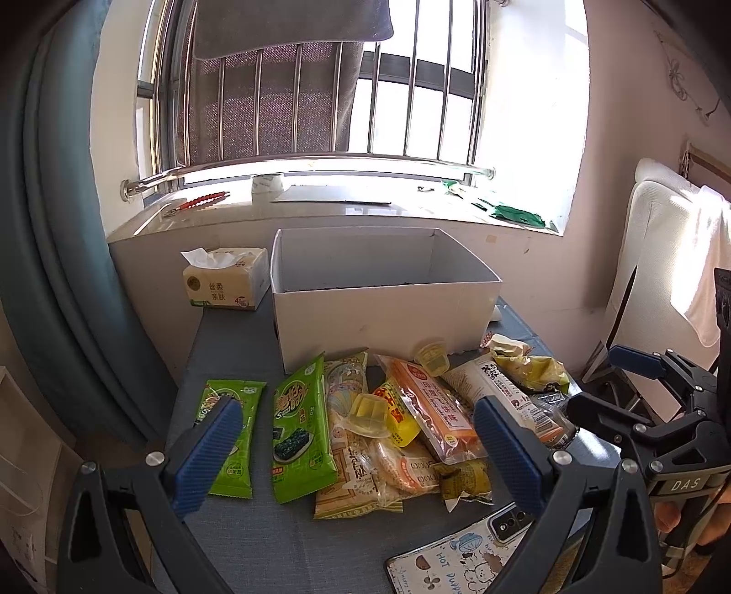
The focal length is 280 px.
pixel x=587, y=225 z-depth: 617mm.
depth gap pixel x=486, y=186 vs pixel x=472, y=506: 752mm.
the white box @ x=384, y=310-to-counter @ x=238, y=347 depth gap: 62mm.
